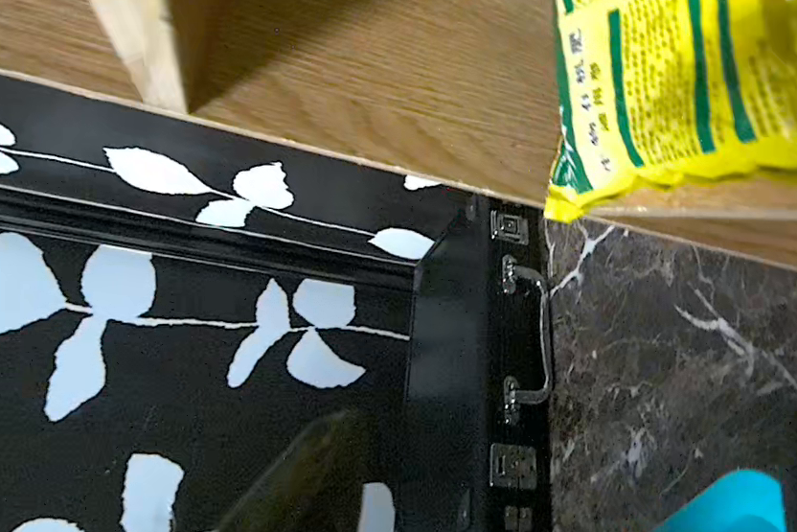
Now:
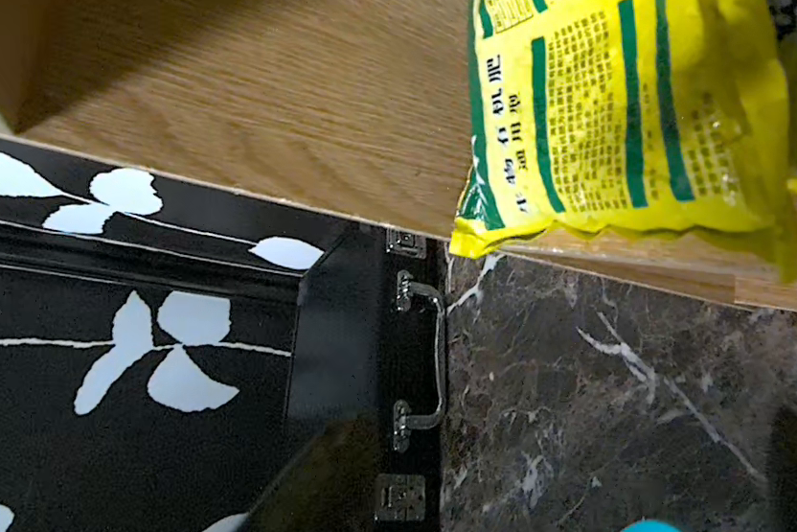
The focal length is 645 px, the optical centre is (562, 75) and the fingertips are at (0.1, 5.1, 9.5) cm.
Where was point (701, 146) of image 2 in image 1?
[759, 90]
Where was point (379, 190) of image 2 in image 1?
[480, 159]
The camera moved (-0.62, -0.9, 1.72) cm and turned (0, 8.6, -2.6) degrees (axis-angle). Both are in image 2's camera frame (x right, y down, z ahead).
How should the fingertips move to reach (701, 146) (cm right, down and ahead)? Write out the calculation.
In image 1: (759, 90)
Lens distortion: small
With the camera's turn undone = (759, 90) rotated by (0, -8.6, 2.6) degrees = (656, 96)
Shift in y = 96 - 146 = -50 px
Pixels from centre = 96 - 75 = 21 px
Depth = (focal length * move down - pixels from centre * move ahead) / shift = (645 * (-0.9) - 21 * 1.72) / (-50) = (-580.5 - 36.12) / (-50) = -616.62 / (-50) = 12.3 cm
Right of the camera = (x - centre x) * depth / focal length = (701 - 562) * 12.3 / 645 = 2.7 cm
Down from the camera = (y - centre y) * depth / focal length = (146 - 75) * 12.3 / 645 = 1.4 cm
Offset = (right, down, depth) - fingertips = (2.7, 1.4, 12.3) - (0.1, 5.1, 9.5) = (2.6, -3.7, 2.8) cm
Would closing now pinch that exact spot? no
